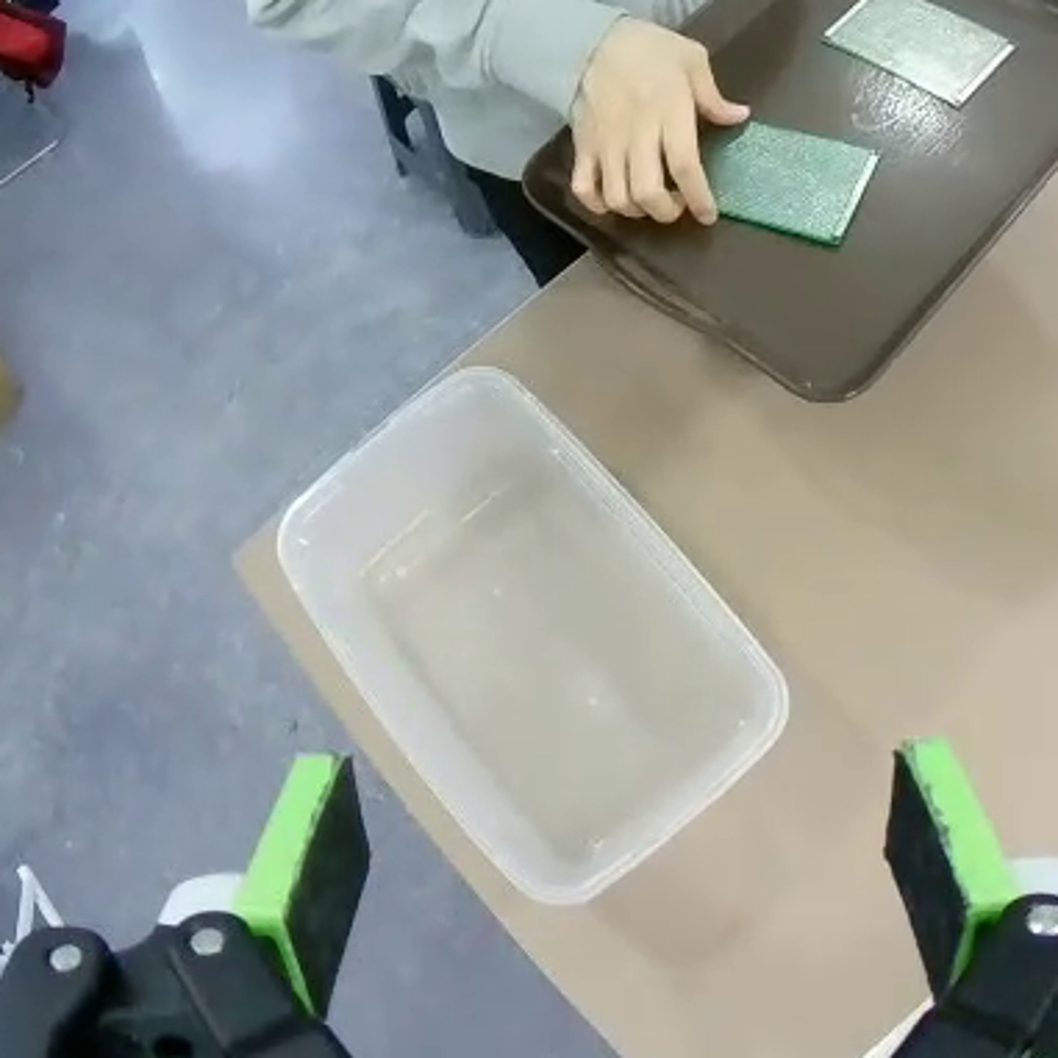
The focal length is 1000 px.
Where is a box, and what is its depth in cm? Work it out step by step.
Pixel: (306, 545)
Edges: (394, 743), (655, 522)
Span in pixels = √((655 − 394)² + (743 − 522)²) = 342 px
Physical span ≈ 21.5 cm
Distance from the camera = focal length × physical span / span in pixels = 1000 × 21.5 / 342 = 62.9 cm
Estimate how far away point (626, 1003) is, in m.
0.611
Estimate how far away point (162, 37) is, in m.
2.253
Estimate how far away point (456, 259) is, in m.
1.886
